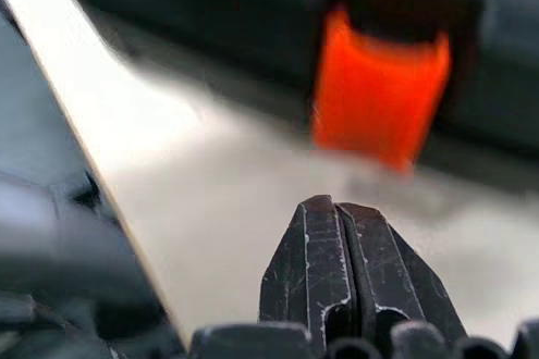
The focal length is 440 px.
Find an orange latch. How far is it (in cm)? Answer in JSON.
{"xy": [380, 88], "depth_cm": 10.5}
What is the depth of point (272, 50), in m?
0.115
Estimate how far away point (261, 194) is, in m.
0.142
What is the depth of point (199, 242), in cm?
13.7
